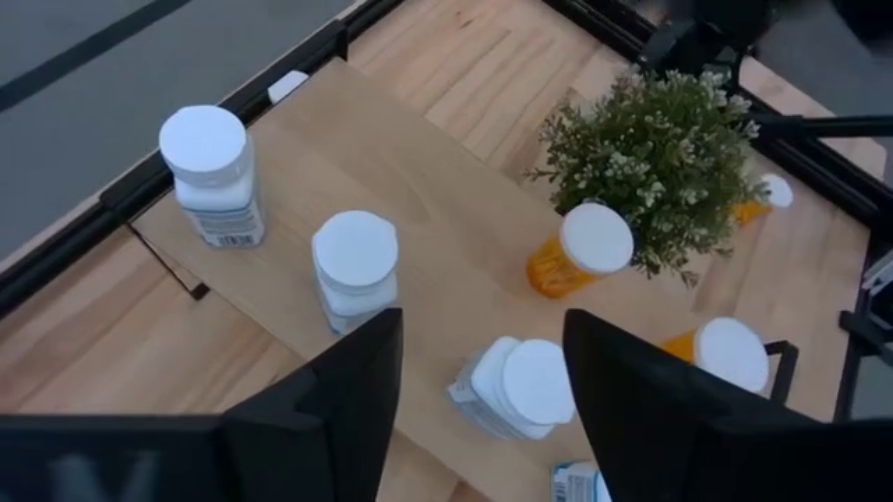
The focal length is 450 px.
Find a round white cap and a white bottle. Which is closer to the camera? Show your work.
Round white cap: at (730, 350), depth ≈ 26.5 cm
White bottle: at (205, 147), depth ≈ 21.9 cm
Comparison: 21.9 < 26.5
Closer to the camera: white bottle
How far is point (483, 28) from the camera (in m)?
0.622
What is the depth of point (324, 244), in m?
0.217
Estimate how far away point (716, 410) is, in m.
0.061
